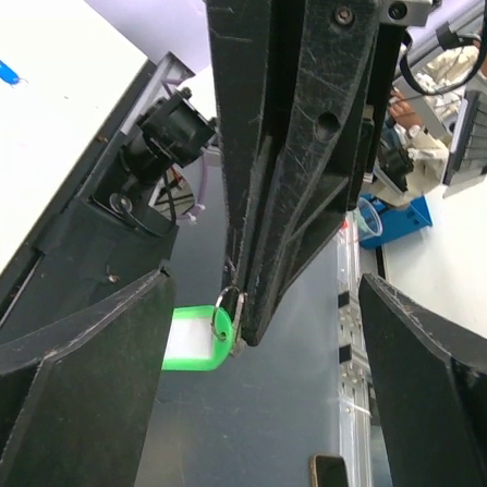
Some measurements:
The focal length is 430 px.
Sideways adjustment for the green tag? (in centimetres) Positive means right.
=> -2.2
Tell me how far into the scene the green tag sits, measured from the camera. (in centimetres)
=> 15.0
